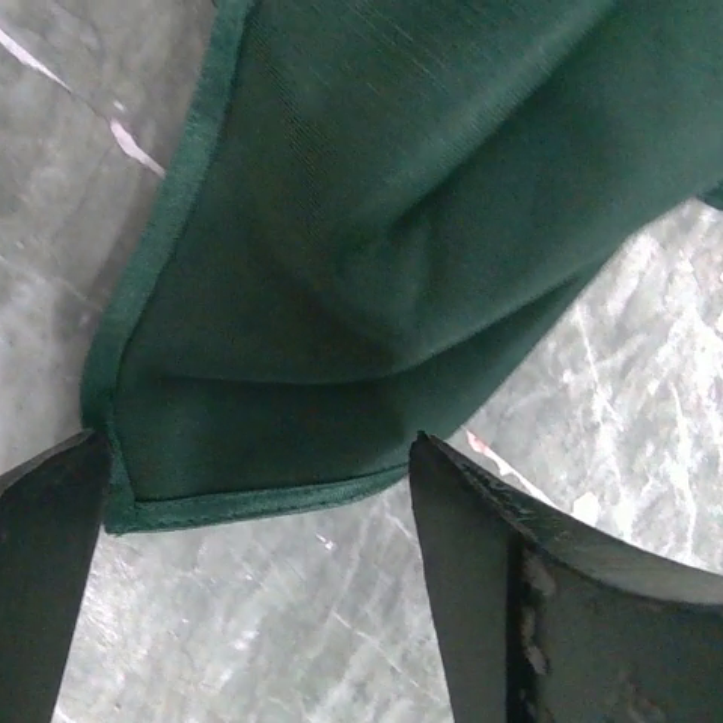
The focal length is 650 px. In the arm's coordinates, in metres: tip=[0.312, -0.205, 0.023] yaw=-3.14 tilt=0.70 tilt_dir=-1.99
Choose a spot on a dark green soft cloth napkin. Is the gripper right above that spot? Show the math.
Dark green soft cloth napkin: at (436, 146)
Where the gripper would land: (243, 427)
Error right in the image ~ 0.031 m
Error up in the image ~ 0.064 m
Image right, in the arm's axes = (cos(yaw), sin(yaw)) = (cos(-3.14), sin(-3.14)) = (-1.000, -0.002)
Image up, in the arm's axes = (-sin(yaw), cos(yaw)) = (0.002, -1.000)
Move = error right * image right + error up * image up = 0.031 * (-1.000, -0.002) + 0.064 * (0.002, -1.000) = (-0.031, -0.064) m
Target = tip + move = (0.312, -0.205) + (-0.031, -0.064) = (0.281, -0.269) m
Length of the move = sqrt((-0.031)**2 + (-0.064)**2) = 0.071 m
Lined up (within 0.02 m)? 0.071 >= 0.02, so no
